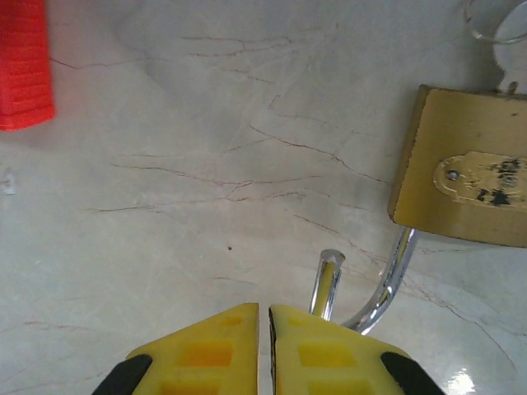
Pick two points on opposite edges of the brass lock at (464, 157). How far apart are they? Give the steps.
Physical span ≈ 3.9 cm
Edges: (456, 237), (471, 93)
Apparent span = √((471 − 456)² + (237 − 93)²) = 145 px
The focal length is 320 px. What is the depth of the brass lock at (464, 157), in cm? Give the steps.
Distance from the camera = focal length × physical span ÷ apparent span = 320 × 3.9 ÷ 145 = 8.6 cm
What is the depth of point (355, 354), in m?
0.064
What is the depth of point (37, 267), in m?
0.135
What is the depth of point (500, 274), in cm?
11.2
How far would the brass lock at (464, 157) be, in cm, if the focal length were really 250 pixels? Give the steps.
Distance from the camera = focal length × physical span ÷ apparent span = 250 × 3.9 ÷ 145 = 6.7 cm
